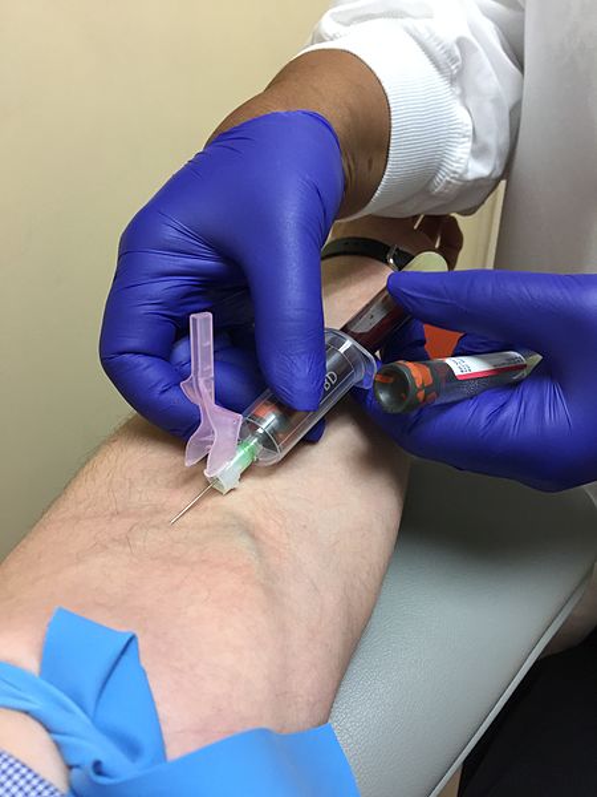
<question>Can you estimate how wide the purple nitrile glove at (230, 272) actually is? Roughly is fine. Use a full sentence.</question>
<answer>The true width of the purple nitrile glove at (230, 272) is 8 cm.</answer>
